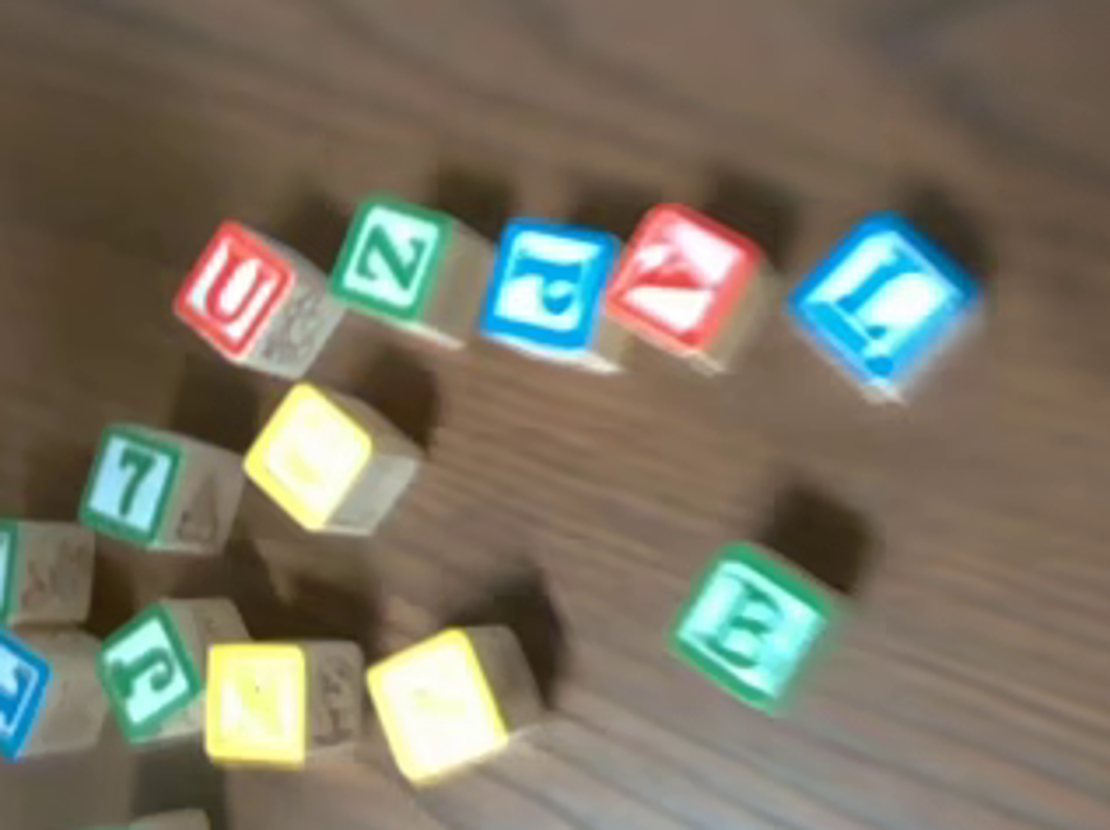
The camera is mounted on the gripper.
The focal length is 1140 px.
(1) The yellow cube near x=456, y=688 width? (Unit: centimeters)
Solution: 4.0 centimeters
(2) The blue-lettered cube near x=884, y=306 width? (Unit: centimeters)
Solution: 3.5 centimeters
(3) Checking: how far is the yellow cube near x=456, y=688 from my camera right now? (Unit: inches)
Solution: 11.2 inches
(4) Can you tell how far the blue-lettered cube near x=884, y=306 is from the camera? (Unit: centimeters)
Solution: 26.1 centimeters
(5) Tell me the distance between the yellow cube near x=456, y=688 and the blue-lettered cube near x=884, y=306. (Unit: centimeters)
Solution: 13.9 centimeters
